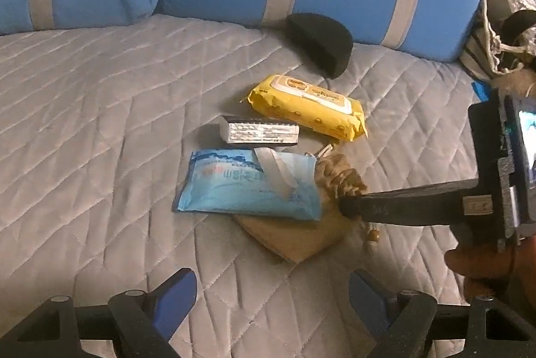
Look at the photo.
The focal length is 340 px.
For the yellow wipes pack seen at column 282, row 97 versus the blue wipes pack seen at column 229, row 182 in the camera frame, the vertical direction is up.
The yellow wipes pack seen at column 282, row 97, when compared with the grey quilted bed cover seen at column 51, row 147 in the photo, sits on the right.
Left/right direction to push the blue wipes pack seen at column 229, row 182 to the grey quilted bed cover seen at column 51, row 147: left.
